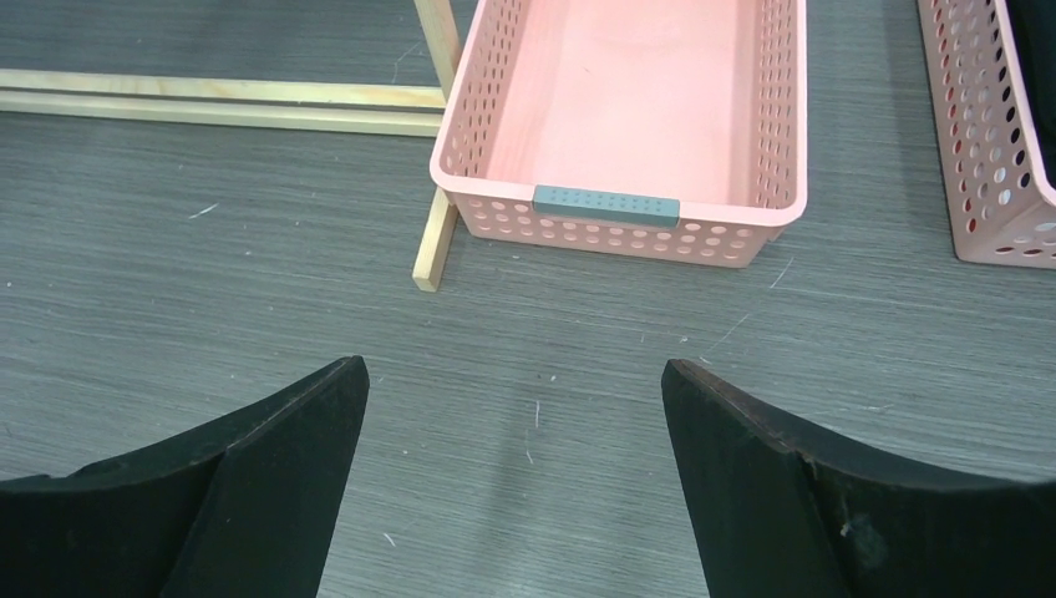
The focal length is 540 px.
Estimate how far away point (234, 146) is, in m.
0.449
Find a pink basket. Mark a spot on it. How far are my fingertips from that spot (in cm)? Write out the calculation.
Where the fingertips would meet: at (510, 371), depth ~ 14.9 cm
Pink basket: at (622, 142), depth ~ 40.5 cm
Forward = object depth - fingertip depth = 40.5 - 14.9 = 25.6 cm
Right of the fingertips ~ 7.9 cm
Down from the fingertips ~ -14.1 cm
Distance = sqrt(forward**2 + right**2 + down**2) = sqrt(25.6**2 + 7.9**2 + (-14.1)**2) = 30.3 cm
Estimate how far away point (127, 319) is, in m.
0.394
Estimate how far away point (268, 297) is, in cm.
38.9
